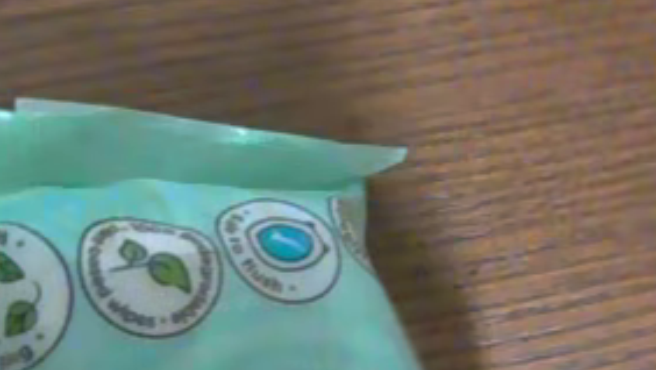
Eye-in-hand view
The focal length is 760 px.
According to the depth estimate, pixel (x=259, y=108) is 0.120 m from the camera.
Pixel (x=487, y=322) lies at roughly 0.121 m from the camera.
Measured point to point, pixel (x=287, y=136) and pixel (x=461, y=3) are 0.040 m apart.
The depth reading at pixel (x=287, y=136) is 0.111 m.
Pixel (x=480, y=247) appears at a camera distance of 0.122 m.
